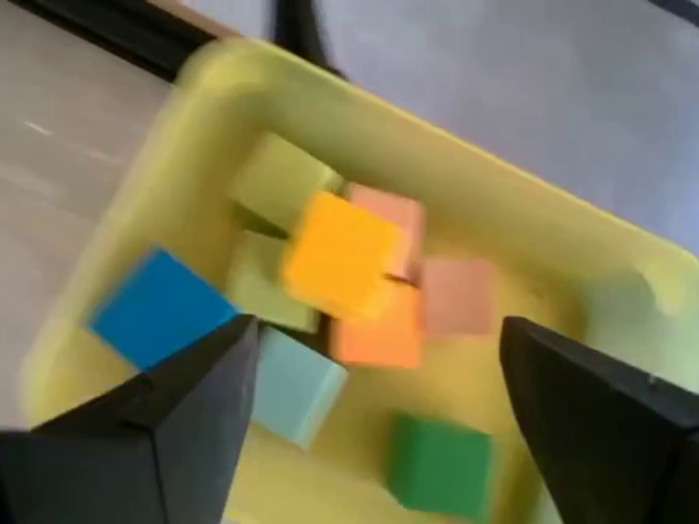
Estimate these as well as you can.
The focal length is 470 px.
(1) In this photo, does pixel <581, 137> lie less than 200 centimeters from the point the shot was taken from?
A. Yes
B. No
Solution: A
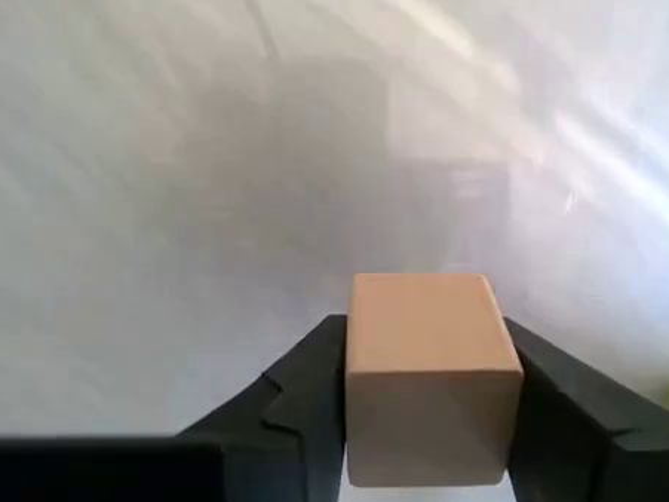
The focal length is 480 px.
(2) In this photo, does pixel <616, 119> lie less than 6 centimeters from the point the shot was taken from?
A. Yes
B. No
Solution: B
